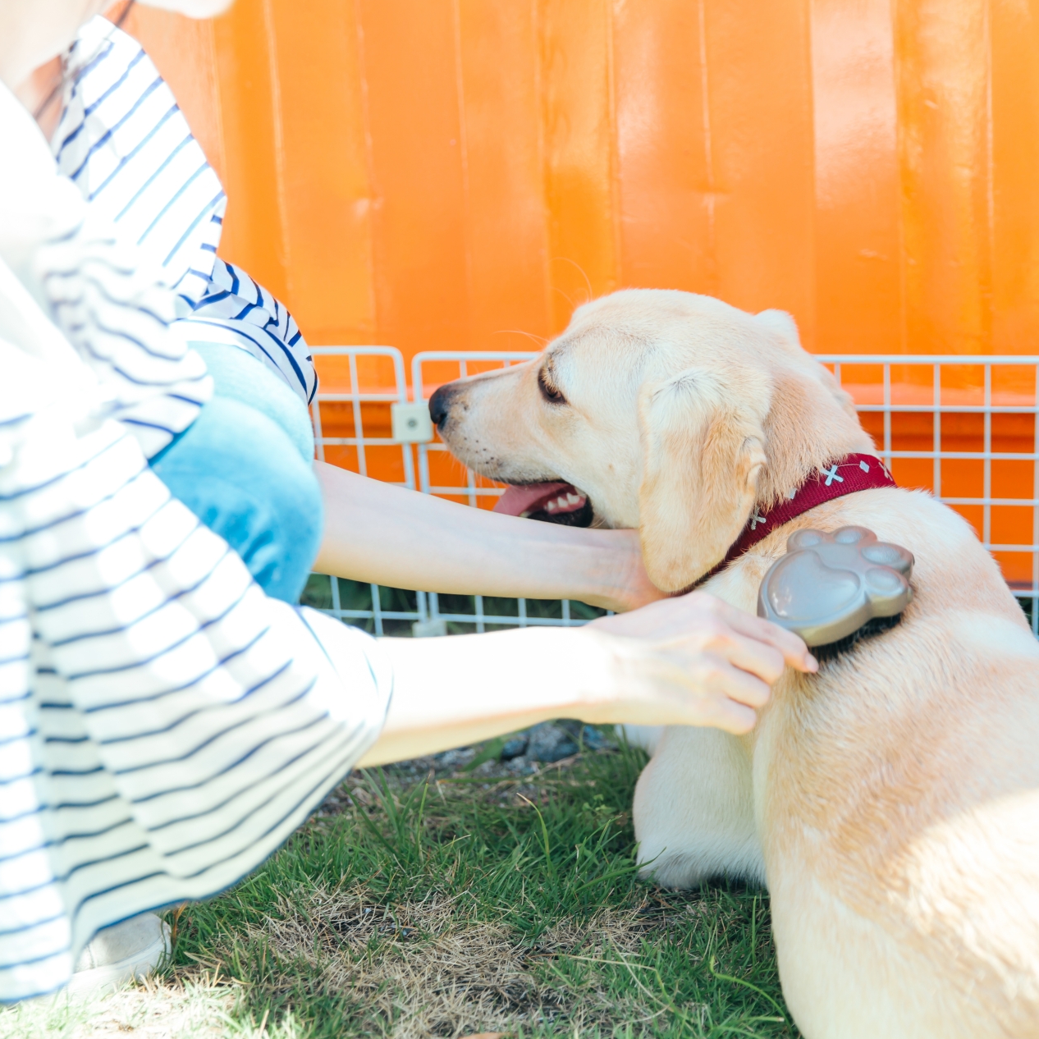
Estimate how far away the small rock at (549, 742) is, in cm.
257.4
